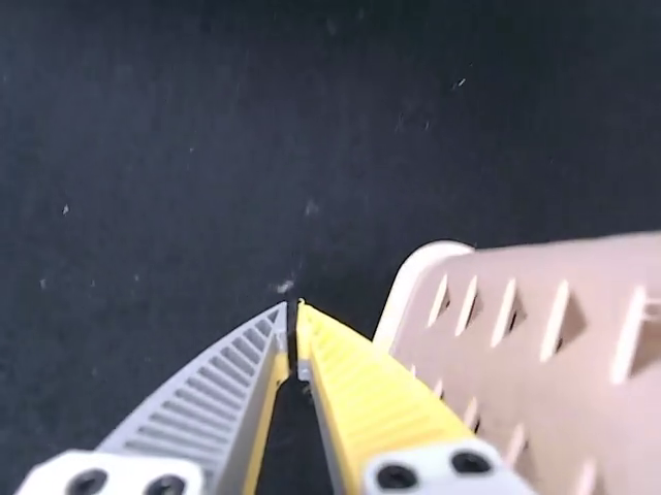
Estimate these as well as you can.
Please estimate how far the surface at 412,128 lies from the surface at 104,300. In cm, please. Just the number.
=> 11.6
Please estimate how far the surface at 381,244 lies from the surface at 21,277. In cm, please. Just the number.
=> 11.0
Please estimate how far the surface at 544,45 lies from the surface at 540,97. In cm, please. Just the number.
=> 2.1
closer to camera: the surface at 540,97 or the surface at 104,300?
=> surface at 104,300
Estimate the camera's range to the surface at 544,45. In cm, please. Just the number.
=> 18.0
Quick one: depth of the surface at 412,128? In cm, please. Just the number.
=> 16.6
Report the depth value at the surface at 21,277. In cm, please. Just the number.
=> 13.6
